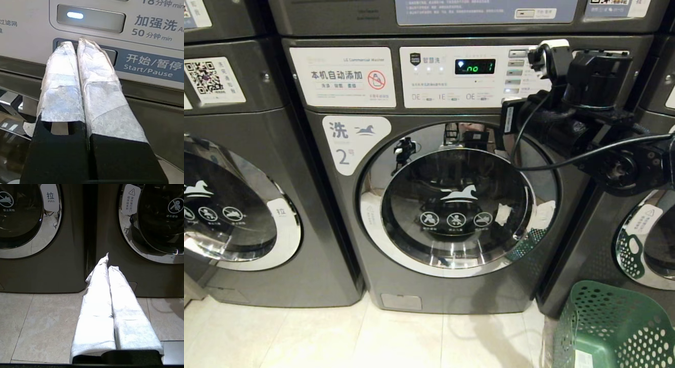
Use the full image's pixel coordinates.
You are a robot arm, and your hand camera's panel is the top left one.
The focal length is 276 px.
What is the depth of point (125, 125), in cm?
8.3
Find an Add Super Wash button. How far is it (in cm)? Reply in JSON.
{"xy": [90, 18], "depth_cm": 12.8}
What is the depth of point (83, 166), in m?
0.07
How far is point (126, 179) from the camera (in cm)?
6.9
